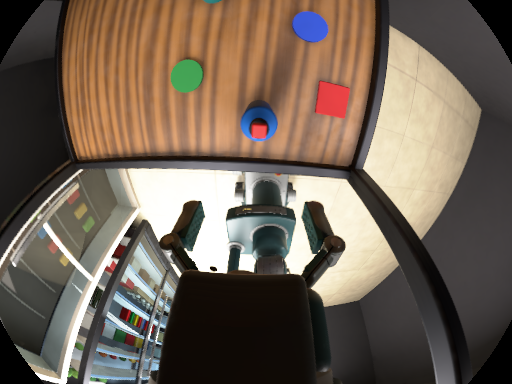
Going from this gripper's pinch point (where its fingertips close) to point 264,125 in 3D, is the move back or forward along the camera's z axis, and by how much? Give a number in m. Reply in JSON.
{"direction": "forward", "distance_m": 0.119}

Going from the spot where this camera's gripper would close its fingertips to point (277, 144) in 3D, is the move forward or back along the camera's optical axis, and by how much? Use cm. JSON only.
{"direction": "forward", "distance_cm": 34.2}

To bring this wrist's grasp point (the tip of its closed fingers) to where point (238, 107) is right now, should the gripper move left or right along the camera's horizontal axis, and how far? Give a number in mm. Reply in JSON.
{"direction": "left", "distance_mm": 43}

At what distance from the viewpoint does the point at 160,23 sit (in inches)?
9.68

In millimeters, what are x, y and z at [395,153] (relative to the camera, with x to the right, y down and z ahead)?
(1416, -391, 1317)

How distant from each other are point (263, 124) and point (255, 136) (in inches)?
0.86

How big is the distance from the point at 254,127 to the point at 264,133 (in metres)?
0.017

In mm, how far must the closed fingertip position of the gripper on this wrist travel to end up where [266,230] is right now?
567

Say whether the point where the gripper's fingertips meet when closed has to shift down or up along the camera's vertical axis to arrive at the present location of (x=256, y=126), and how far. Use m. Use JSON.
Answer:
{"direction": "up", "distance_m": 0.107}

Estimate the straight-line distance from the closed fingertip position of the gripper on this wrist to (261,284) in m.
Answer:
0.085

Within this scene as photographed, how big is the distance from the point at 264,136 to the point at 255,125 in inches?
0.85

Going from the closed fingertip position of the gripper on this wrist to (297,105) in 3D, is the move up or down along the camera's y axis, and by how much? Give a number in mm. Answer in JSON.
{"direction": "up", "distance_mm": 234}

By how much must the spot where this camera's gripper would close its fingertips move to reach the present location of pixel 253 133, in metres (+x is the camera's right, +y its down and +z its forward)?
(-0.002, -0.098, 0.126)

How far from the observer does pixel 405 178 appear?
58.04 inches

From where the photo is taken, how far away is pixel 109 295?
100.3 cm

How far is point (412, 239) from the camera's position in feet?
0.753

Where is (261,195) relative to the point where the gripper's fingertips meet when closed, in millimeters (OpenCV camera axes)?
(30, 6, 762)

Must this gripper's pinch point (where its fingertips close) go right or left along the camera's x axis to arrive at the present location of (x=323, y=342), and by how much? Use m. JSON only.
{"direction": "right", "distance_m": 0.023}

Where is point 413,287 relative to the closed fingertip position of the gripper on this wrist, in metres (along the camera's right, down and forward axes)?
(0.287, 0.161, 0.063)

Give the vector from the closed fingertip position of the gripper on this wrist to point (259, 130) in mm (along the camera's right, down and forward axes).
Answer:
(7, -102, 123)
